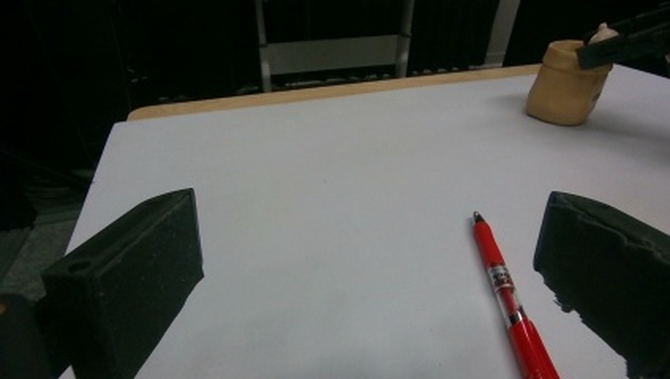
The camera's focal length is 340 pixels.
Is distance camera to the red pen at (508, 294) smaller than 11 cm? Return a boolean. False
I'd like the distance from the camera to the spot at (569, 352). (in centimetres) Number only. 17.8
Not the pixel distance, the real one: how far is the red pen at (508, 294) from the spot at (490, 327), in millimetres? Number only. 22
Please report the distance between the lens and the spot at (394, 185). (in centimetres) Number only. 29.8
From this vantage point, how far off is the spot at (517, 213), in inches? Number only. 10.6
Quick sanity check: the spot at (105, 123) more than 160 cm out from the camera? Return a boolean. False
